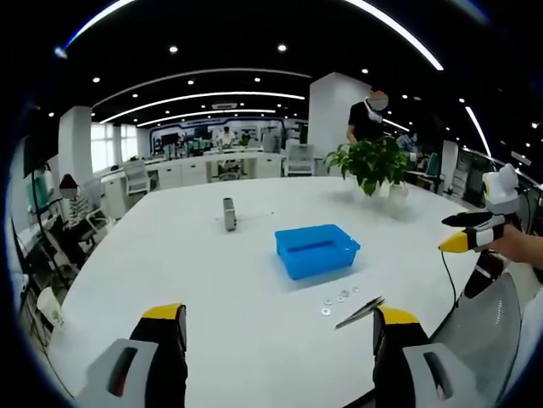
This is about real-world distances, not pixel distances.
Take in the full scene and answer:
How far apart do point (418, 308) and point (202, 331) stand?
40.0cm

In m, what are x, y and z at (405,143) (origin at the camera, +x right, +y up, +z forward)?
(1.746, 1.090, 1.893)

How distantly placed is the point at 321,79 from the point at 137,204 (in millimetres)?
3725

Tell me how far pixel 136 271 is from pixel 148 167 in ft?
9.163

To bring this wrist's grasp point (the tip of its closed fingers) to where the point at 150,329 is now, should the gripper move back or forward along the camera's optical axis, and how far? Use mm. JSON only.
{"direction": "back", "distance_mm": 61}

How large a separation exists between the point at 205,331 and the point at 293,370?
147 mm

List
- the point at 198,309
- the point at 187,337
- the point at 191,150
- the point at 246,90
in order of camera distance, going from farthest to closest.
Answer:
the point at 191,150 > the point at 246,90 > the point at 198,309 > the point at 187,337

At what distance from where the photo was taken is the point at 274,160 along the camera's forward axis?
2.714 m

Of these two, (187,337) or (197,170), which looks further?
(197,170)

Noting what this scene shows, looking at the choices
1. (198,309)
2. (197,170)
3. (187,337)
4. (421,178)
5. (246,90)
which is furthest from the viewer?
(246,90)

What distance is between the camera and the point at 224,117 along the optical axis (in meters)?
4.791

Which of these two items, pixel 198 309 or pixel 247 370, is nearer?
pixel 247 370

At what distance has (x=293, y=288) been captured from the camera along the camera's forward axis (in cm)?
32.6

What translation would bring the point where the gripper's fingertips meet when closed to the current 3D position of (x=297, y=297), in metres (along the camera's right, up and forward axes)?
(0.025, -0.081, 0.189)

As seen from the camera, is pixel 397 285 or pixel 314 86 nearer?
pixel 397 285

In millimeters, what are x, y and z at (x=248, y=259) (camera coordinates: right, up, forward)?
(-77, -89, 402)

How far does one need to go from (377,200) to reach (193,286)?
2.979 feet

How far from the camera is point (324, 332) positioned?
0.236 meters

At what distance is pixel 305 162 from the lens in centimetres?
286.9

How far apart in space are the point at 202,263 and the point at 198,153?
5.375 meters

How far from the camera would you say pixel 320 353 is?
0.666 feet

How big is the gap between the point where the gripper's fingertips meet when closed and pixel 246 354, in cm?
16.4

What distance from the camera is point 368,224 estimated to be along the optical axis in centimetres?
58.5

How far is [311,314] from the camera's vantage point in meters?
0.271

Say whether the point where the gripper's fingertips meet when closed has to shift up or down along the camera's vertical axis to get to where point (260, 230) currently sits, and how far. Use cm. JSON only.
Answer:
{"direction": "up", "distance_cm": 2.9}

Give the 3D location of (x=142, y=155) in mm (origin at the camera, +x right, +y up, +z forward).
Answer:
(-4880, 2284, 4584)

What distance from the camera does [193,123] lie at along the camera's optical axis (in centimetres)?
464.8
